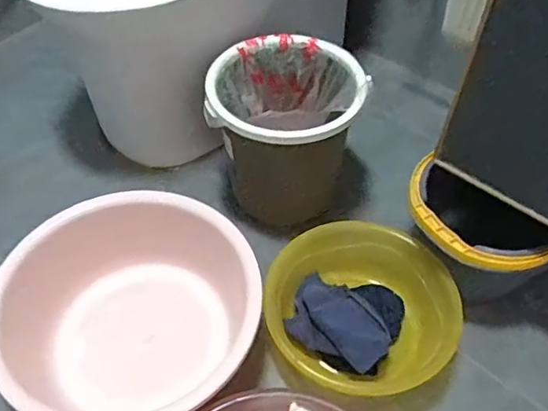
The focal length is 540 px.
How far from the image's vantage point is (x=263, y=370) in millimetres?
869

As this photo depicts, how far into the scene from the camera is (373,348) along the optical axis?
80.0 cm

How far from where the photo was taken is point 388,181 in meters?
1.116

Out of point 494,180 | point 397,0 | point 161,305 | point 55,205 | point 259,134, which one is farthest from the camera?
point 397,0

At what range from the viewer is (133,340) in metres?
0.889

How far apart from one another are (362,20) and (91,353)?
915mm

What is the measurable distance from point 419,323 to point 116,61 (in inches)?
26.28

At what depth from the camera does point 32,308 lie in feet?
2.545

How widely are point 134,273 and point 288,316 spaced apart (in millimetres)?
328

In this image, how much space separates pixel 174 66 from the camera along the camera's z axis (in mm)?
976

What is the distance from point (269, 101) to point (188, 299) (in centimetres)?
38.3

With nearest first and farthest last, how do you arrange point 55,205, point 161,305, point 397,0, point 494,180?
point 494,180 → point 161,305 → point 55,205 → point 397,0

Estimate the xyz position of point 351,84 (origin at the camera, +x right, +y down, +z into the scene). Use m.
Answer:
(0.128, -0.201, 0.911)

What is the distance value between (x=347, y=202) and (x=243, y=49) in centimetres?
32.9

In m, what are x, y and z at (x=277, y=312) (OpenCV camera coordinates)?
(0.006, 0.164, 0.830)

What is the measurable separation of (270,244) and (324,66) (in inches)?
13.17

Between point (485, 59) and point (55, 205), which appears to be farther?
point (55, 205)

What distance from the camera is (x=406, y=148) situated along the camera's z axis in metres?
1.200

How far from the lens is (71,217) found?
0.805 m

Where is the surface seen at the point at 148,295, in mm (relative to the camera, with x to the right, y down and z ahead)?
(-223, 160, 963)

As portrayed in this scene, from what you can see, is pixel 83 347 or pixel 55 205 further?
pixel 55 205

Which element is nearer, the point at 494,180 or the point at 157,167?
the point at 494,180

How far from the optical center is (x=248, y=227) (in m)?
1.014
